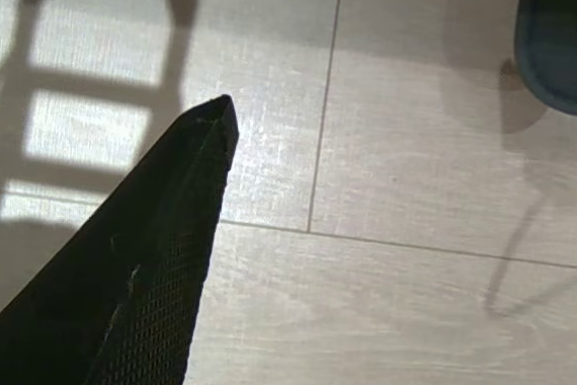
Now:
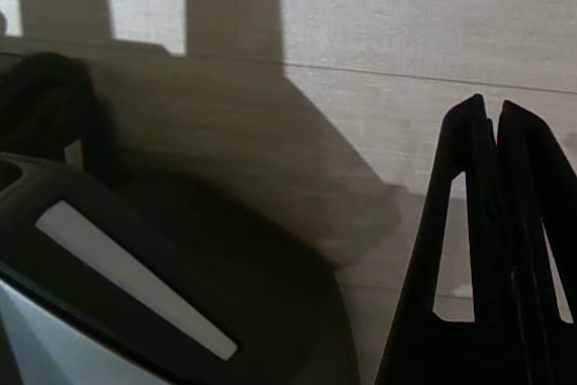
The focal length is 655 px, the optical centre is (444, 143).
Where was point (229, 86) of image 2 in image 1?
out of view
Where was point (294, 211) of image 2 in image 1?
out of view
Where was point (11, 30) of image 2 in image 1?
out of view
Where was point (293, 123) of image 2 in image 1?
out of view
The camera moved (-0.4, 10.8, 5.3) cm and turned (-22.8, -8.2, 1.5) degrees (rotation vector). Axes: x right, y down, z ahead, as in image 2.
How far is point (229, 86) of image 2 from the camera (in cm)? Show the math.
In image 1: out of view, so can't triangulate
Estimated depth ≈ 49.4 cm
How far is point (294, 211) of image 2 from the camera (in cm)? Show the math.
In image 1: out of view, so can't triangulate
Estimated depth ≈ 54.2 cm
